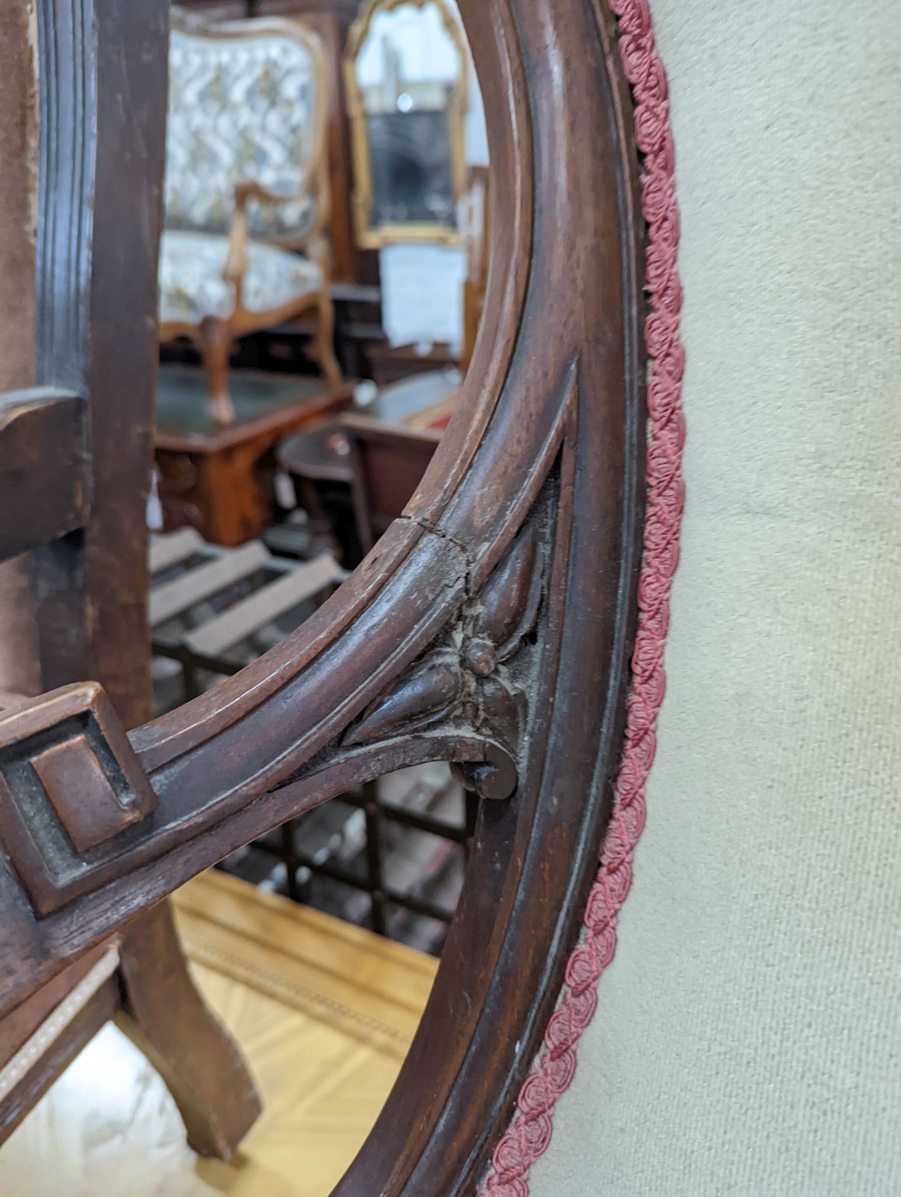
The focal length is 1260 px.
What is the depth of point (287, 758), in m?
0.991
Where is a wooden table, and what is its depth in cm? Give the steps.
Position in the image: (230, 453)
Edge pixels: (165, 529), (292, 376)
Size in pixels = √((292 - 165)² + (529 - 376)²) = 199 px
Real size ≈ 46.6 cm
Distance = focal length · real size / size in pixels = 1260 · 46.6 / 199 = 295.1 cm
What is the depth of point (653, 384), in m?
1.021
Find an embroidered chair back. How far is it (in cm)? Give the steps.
Position in the image: (244, 125)
Edge pixels: (242, 21), (252, 235)
Size in pixels = √((252 - 242)² + (235 - 21)²) = 214 px
Real size ≈ 54.3 cm
Distance = focal length · real size / size in pixels = 1260 · 54.3 / 214 = 319.7 cm
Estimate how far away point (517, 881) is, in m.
1.055
